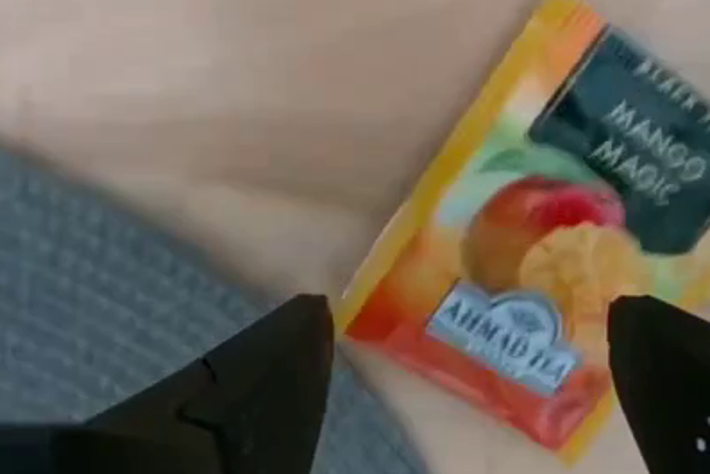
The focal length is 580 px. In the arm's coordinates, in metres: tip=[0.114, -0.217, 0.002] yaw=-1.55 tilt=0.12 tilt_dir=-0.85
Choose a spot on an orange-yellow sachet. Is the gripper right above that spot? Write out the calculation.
Orange-yellow sachet: pixel (576, 276)
Spot straight below the gripper: (465, 295)
Error right in the image: about 0.022 m
Error up in the image: about 0.004 m
Image right, in the arm's axes = (cos(yaw), sin(yaw)) = (cos(-1.55), sin(-1.55)) = (0.021, -1.000)
Image up, in the arm's axes = (-sin(yaw), cos(yaw)) = (1.000, 0.021)
Move = error right * image right + error up * image up = 0.022 * (0.021, -1.000) + 0.004 * (1.000, 0.021) = (0.004, -0.022) m
New position = tip + move = (0.114, -0.217) + (0.004, -0.022) = (0.118, -0.239) m
Length of the move = sqrt(0.004^2 + (-0.022)^2) = 0.022 m
Lined up (within 0.02 m)? 0.022 >= 0.02, so no
